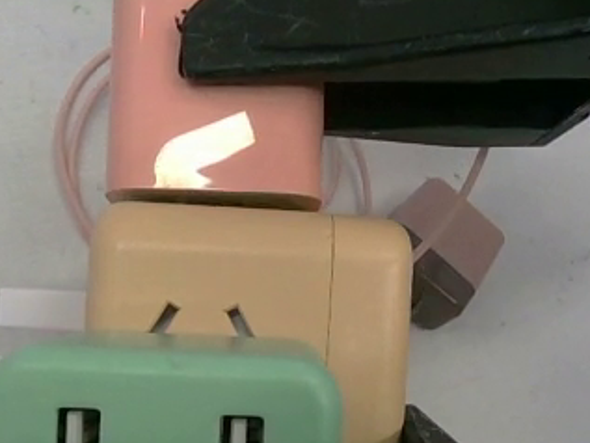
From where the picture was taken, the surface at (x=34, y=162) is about 26 cm away.
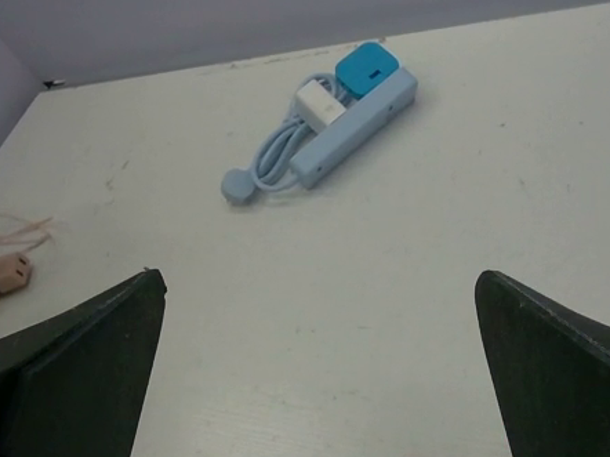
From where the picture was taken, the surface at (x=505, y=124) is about 56 cm away.
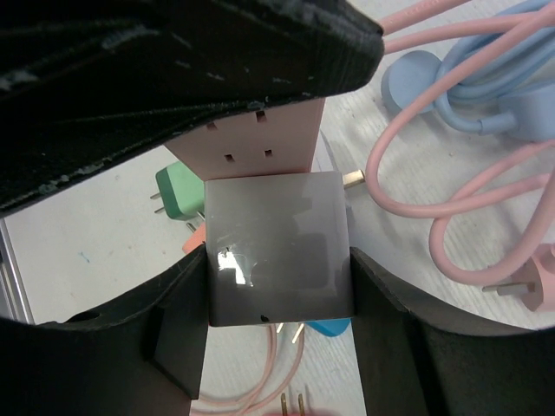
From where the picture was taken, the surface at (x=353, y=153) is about 24 cm away.
